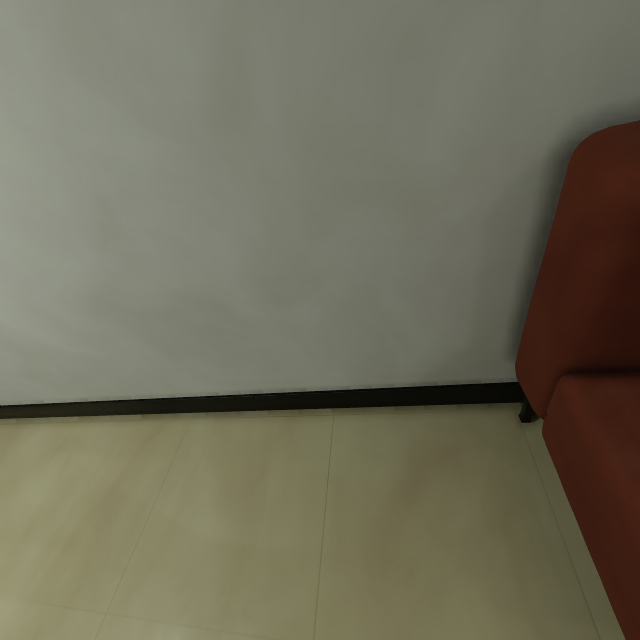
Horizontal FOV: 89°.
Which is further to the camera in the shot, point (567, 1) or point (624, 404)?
point (624, 404)

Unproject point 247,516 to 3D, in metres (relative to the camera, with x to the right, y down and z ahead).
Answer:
(-0.222, 0.603, 0.987)

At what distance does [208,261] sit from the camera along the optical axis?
0.81 meters

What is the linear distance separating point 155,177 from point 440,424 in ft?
3.43

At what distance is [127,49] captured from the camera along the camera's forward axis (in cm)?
52.7

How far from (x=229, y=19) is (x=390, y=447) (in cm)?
108.8

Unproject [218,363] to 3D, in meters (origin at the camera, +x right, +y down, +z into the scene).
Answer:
(-0.346, 0.148, 1.097)

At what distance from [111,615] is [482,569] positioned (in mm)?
991

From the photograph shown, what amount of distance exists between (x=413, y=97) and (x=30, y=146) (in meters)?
0.75

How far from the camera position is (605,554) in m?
0.53

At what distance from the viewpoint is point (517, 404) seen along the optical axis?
1.04 m

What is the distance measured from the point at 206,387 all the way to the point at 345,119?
1.00 metres

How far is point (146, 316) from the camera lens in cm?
97.2

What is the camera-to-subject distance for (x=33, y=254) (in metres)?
0.85

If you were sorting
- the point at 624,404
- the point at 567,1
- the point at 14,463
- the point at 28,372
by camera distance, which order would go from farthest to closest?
1. the point at 14,463
2. the point at 28,372
3. the point at 624,404
4. the point at 567,1

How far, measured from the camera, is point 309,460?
1069mm

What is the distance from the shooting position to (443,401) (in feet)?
3.56

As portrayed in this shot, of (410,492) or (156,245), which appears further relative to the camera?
(410,492)

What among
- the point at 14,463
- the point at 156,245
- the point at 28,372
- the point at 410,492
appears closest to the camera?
the point at 156,245

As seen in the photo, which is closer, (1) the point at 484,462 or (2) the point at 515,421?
(1) the point at 484,462

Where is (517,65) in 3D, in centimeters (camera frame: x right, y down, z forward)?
(29.9, -38.5, 48.7)

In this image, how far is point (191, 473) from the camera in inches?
44.77

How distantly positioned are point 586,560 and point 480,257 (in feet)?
2.42
